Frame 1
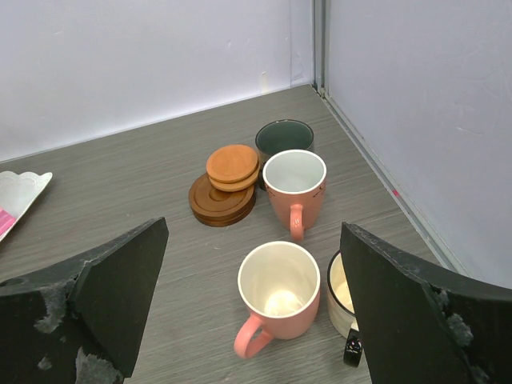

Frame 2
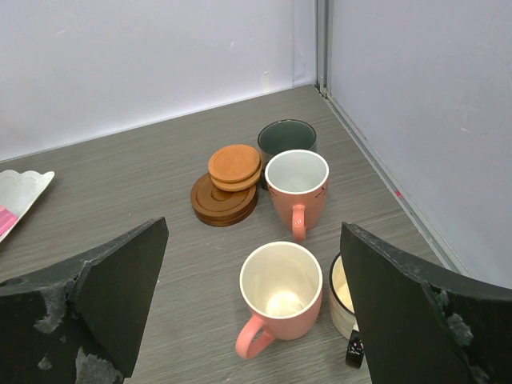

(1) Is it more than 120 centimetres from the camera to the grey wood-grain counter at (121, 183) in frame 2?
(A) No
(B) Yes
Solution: (A)
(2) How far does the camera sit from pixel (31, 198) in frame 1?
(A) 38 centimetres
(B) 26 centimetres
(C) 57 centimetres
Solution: (C)
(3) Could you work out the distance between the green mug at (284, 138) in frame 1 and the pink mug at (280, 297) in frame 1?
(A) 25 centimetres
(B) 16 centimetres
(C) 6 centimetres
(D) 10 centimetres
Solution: (A)
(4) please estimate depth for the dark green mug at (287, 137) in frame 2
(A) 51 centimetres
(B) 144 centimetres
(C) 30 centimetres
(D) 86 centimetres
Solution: (A)
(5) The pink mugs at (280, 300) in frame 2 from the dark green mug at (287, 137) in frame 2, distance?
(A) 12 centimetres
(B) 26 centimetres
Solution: (B)
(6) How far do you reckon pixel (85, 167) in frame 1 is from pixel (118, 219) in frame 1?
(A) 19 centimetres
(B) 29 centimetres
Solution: (A)
